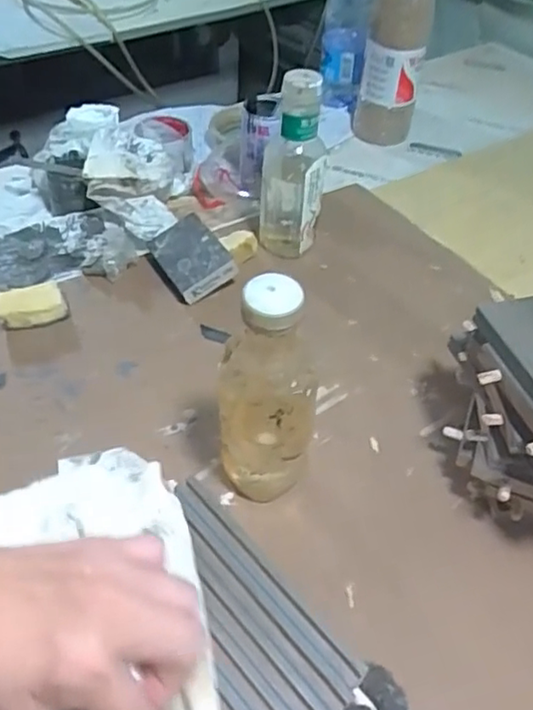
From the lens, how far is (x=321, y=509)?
0.528 m

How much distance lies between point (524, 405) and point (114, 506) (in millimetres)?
285

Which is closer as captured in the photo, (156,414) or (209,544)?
(209,544)

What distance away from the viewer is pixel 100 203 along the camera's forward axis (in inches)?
30.01

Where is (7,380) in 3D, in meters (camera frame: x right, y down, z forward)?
(-0.250, 0.024, 0.598)

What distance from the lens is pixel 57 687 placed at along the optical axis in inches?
9.88

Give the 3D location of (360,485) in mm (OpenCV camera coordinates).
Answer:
(82, 113, 550)

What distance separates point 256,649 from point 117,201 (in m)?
0.570

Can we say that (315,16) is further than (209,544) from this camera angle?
Yes

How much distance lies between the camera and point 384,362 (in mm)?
643

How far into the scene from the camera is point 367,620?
0.466m

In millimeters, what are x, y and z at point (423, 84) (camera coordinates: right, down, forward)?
(290, -500, 1172)

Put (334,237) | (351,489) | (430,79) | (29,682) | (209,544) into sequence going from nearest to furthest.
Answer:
(29,682)
(209,544)
(351,489)
(334,237)
(430,79)

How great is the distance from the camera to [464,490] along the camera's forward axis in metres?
0.543

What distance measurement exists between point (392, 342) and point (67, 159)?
0.477m

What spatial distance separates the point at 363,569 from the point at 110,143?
0.568m

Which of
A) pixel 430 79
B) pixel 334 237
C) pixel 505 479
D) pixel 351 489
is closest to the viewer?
pixel 505 479

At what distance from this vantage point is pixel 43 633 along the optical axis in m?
0.255

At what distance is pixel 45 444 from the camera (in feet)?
1.808

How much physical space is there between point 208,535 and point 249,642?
67 millimetres

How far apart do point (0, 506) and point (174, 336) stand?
30.9 cm

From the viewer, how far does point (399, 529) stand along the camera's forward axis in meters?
0.520

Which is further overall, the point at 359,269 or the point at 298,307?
the point at 359,269
